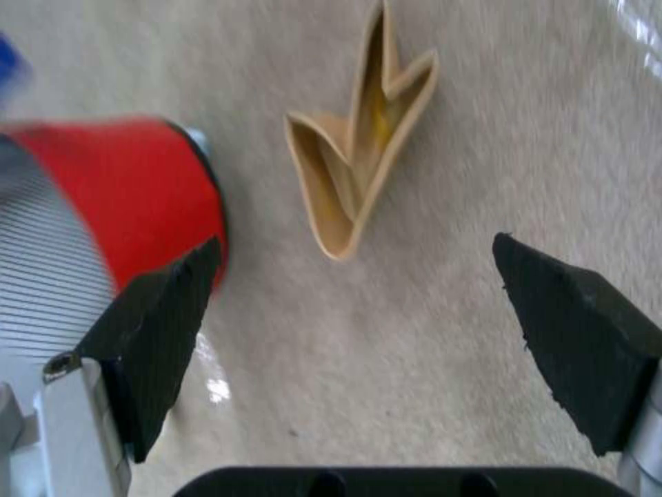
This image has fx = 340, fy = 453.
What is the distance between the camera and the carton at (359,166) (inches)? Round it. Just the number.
12
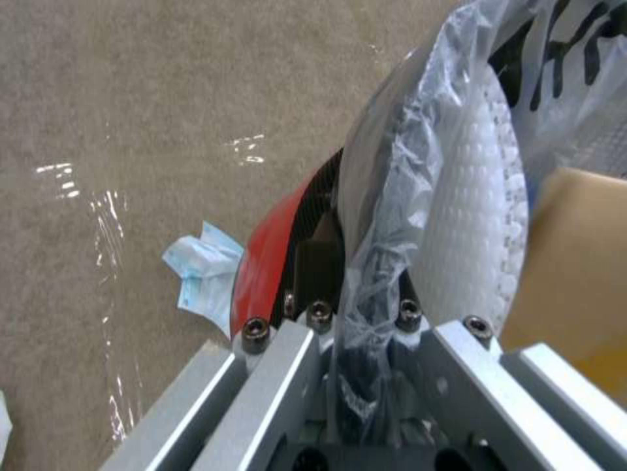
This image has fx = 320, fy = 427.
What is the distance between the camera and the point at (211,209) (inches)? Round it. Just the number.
19
